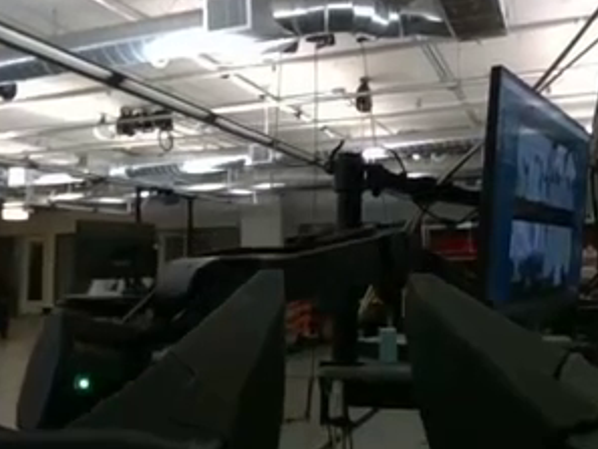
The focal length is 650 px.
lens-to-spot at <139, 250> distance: 15 ft
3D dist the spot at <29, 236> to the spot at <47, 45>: 6 ft
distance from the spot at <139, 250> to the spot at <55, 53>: 5 ft
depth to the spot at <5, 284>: 17 ft
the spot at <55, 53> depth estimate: 12 ft
